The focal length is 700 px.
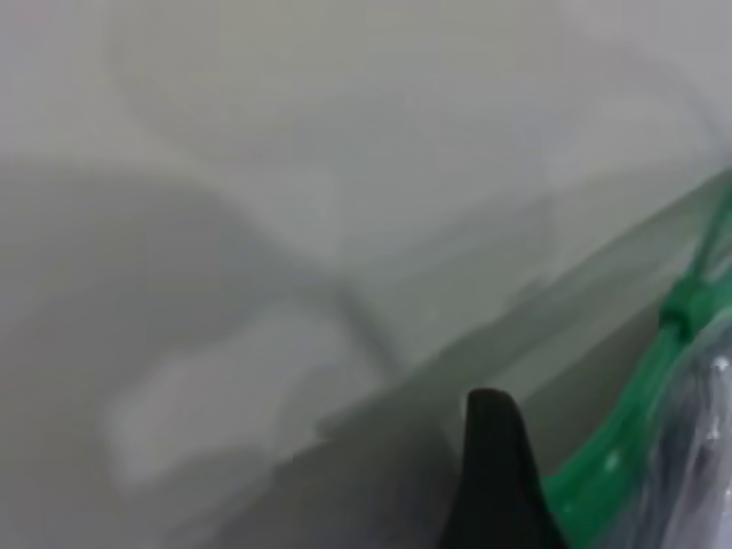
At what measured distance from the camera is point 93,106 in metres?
0.120

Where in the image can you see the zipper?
[618, 456]

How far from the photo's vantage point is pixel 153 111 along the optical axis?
124 millimetres

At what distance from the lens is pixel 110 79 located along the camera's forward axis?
121 mm

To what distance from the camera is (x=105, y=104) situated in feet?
0.395

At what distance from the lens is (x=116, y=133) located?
0.121 meters

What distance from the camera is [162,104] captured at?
0.125 m

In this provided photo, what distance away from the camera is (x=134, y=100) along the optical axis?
4.83 inches
